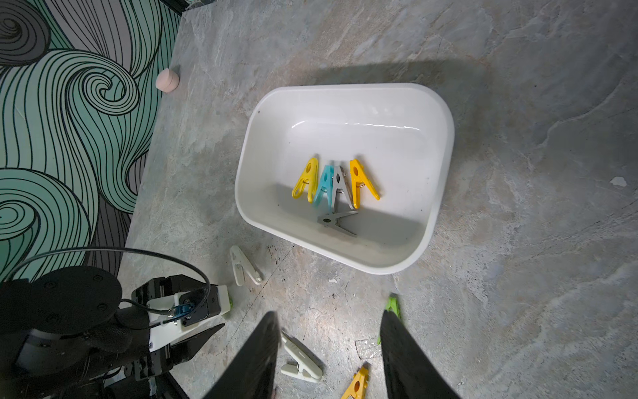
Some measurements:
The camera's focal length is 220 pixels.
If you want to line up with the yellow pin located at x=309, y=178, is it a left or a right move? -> Left, judging by the image.
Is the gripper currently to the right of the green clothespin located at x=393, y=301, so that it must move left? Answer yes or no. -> no
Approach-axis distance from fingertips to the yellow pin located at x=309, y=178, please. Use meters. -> Looks like 0.221 m.
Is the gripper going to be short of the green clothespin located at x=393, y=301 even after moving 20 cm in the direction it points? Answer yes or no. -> no
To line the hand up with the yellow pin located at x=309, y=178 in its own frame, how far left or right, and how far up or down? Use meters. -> Aligning the claw with the yellow pin located at x=309, y=178 in the gripper frame takes 0.023 m to the left and 0.027 m down.
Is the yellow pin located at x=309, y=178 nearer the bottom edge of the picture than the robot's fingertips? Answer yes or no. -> No.
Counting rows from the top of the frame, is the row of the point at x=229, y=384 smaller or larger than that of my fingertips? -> The row number is larger for the point at x=229, y=384.
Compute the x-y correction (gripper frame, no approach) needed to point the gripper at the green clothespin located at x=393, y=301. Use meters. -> Move the gripper 0.073 m to the right and 0.114 m down.
